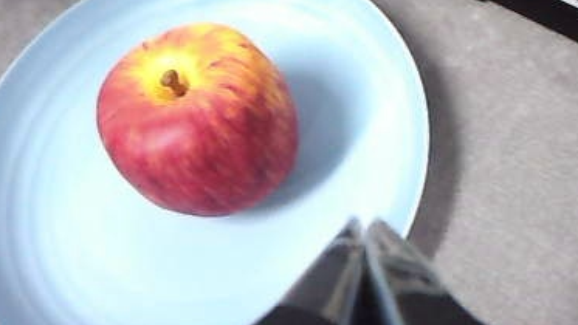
From this photo, how wide is the apple? A rough figure will do.
Answer:
67 mm
Tell me how far it is between the plate seen at [61, 248] and the apple seen at [197, 116]. A rough figure will do.
Answer:
104 mm
How far back from the lens is the plate? A rough figure will do.
Answer:
296 mm
